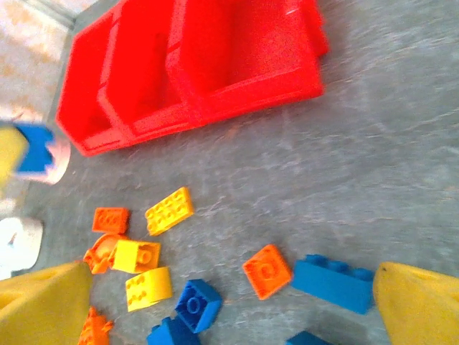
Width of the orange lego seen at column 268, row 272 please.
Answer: 3.4cm wide.
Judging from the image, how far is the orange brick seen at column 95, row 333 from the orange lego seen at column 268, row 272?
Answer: 24.3cm
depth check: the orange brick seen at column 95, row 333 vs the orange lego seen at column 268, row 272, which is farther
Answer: The orange brick is further away.
